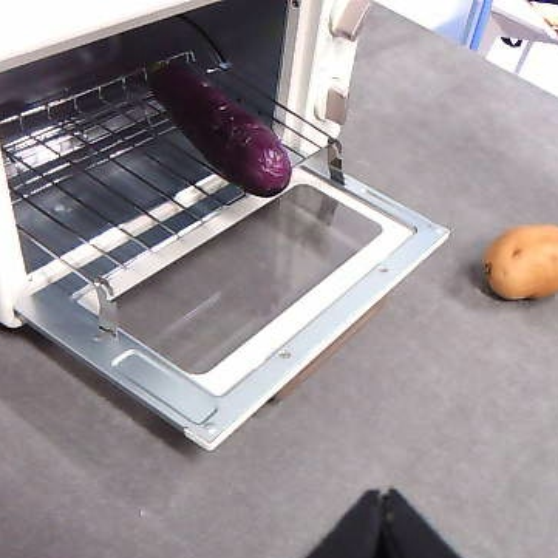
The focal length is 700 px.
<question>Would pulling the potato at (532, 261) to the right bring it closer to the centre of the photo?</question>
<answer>No</answer>
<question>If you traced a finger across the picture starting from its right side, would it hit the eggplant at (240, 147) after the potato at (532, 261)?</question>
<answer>Yes</answer>
